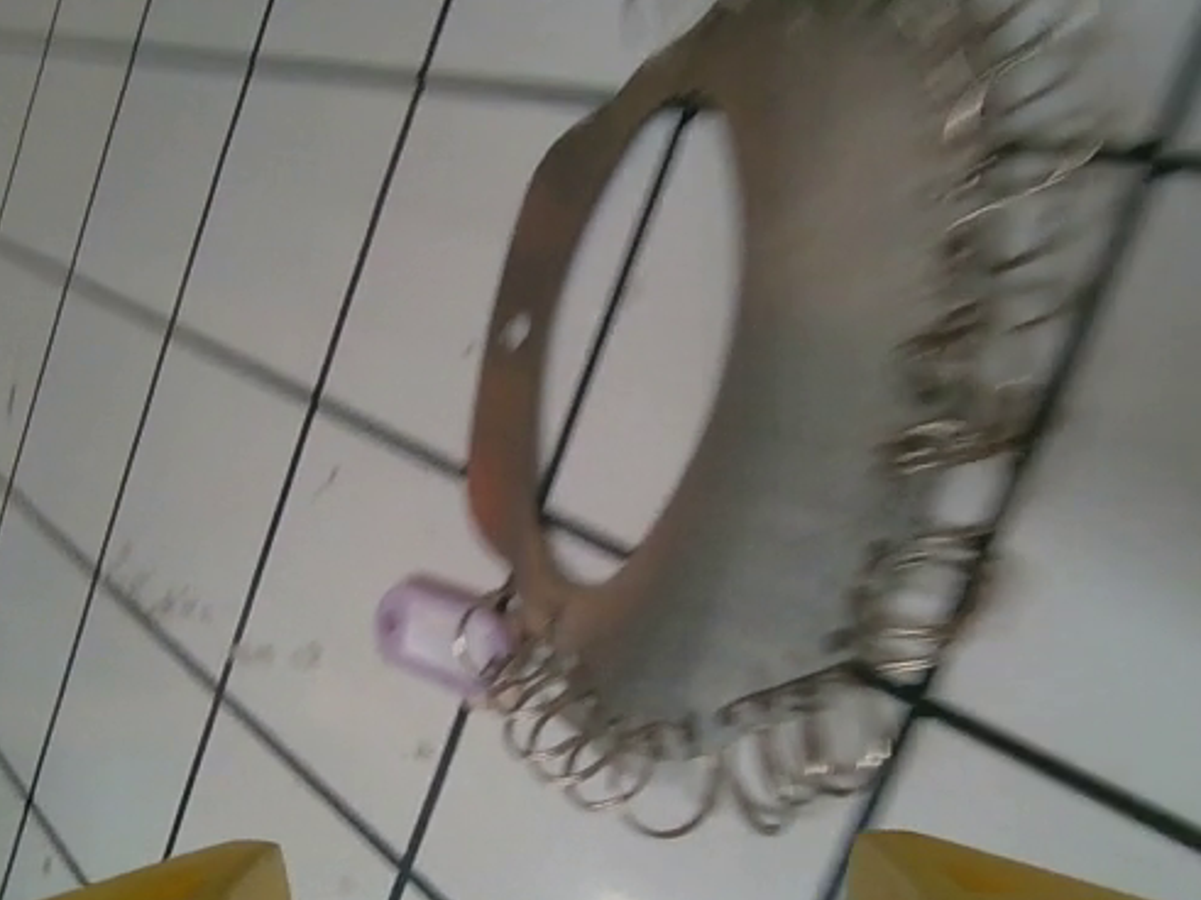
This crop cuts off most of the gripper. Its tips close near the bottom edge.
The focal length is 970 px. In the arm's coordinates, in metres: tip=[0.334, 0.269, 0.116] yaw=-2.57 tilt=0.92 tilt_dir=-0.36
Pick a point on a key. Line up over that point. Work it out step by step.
Key: pixel (424, 634)
Where the gripper would land: (923, 820)
Offset right in the picture ≈ -0.126 m
Offset up in the picture ≈ 0.044 m
Picture right, in the arm's axes = (cos(yaw), sin(yaw)) = (cos(-2.57), sin(-2.57)) = (-0.841, -0.541)
Picture up, in the arm's axes = (-sin(yaw), cos(yaw)) = (0.541, -0.841)
Move = offset right * picture right + offset up * picture up = -0.126 * (-0.841, -0.541) + 0.044 * (0.541, -0.841) = (0.130, 0.031) m
Goal = tip + move = (0.334, 0.269) + (0.130, 0.031) = (0.464, 0.300) m
Length of the move = sqrt(0.130^2 + 0.031^2) = 0.134 m
Lined up before the move (within 0.02 m)? 0.134 >= 0.02, so no
